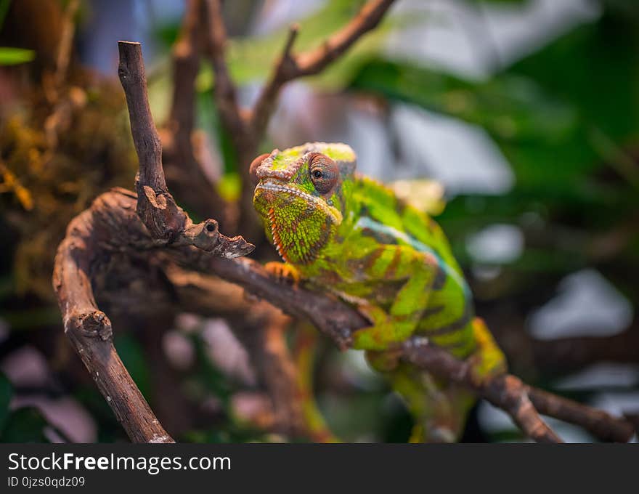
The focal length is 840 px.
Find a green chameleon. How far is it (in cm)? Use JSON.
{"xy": [377, 273], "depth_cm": 37.5}
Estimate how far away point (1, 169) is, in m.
0.396
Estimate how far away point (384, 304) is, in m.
0.387
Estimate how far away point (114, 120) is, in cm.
44.1
